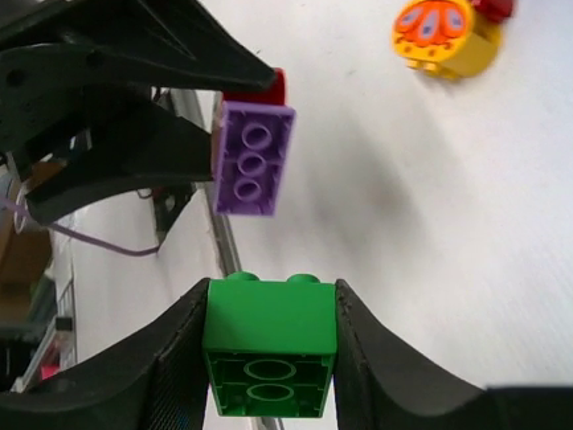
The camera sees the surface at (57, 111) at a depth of 0.258 m.
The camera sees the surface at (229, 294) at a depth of 0.128 m.
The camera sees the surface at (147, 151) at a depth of 0.297 m.
